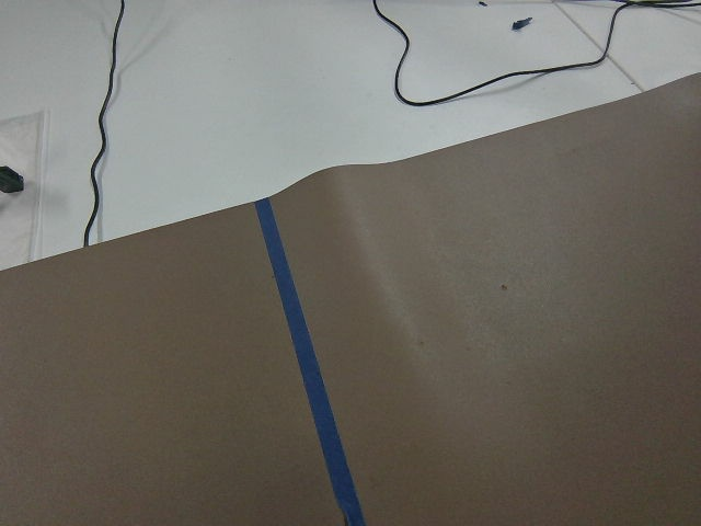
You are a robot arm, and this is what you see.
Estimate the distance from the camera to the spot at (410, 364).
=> 27.6 cm.
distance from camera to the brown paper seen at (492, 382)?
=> 26.8 cm.
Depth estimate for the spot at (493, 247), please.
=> 31.5 cm.
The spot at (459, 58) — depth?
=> 59.1 cm.
